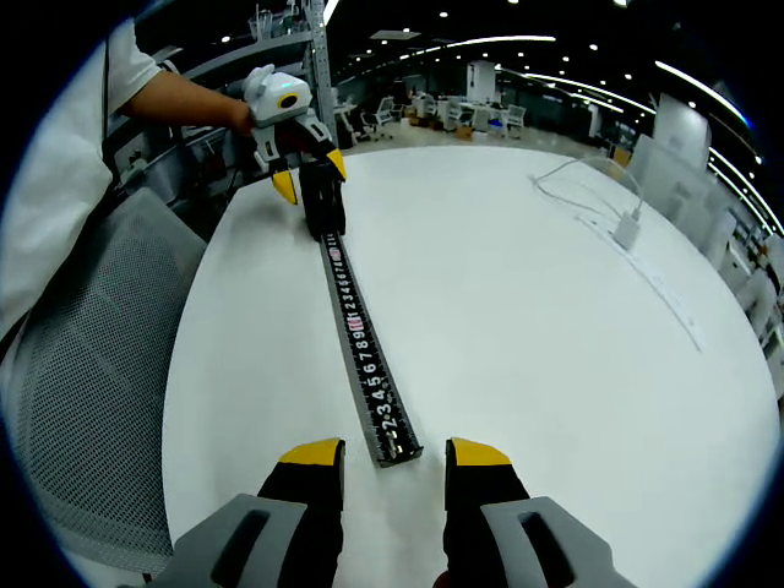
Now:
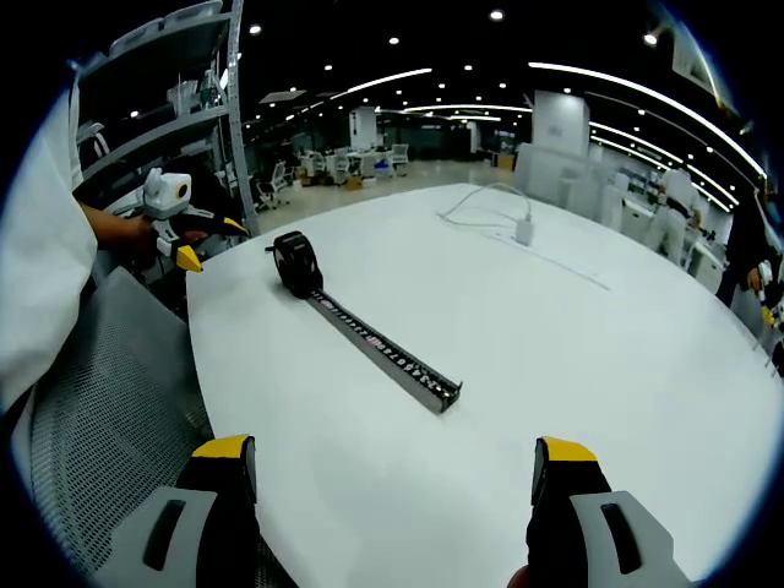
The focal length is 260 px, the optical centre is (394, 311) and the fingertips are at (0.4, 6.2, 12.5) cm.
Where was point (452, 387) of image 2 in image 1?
[412, 443]
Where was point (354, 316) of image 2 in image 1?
[354, 279]
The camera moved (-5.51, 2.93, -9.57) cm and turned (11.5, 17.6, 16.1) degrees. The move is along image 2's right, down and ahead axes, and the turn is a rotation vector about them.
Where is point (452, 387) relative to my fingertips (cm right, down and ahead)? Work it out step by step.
In image 1: (412, 443)
Lens distortion: small
Without the rotation = (412, 443) rotated by (-11.5, -17.6, -16.1) degrees = (379, 517)
Parallax in y = 517 - 387 = 130 px
Pixels from centre = 517 - 311 = 206 px
Depth = (focal length * move down - pixels from centre * move ahead) / parallax = (260 * 2.93 - 206 * (-9.57)) / 130 = (761.8 - (-1971.42)) / 130 = 2733.22 / 130 = 21.0 cm
Right of the camera: about 4.9 cm
Down from the camera: about 6.4 cm
Offset = (right, down, depth) - fingertips = (4.9, 6.4, 21.0) - (0.4, 6.2, 12.5) = (4.5, 0.2, 8.5) cm
Between the fingers? no
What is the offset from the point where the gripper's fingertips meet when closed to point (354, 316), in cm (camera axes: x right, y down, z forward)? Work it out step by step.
In image 1: (354, 279)
Lens distortion: small
Without the rotation = (354, 279) rotated by (-11.5, -17.6, -16.1) degrees = (265, 356)
Parallax in x = 265 - 354 = -89 px
Pixels from centre = 265 - 394 = -129 px
Depth = (focal length * move right - pixels from centre * move ahead) / parallax = (260 * (-5.51) - (-129) * (-9.57)) / (-89) = (-1432.6 - 1234.53) / (-89) = -2667.13 / (-89) = 30.0 cm
Right of the camera = (x - centre x) * depth / focal length = (354 - 394) * 30.0 / 260 = -4.6 cm
Down from the camera = (y - centre y) * depth / focal length = (316 - 311) * 30.0 / 260 = 0.6 cm
Offset = (right, down, depth) - fingertips = (-4.6, 0.6, 30.0) - (0.4, 6.2, 12.5) = (-5.0, -5.6, 17.5) cm
Between the fingers? no
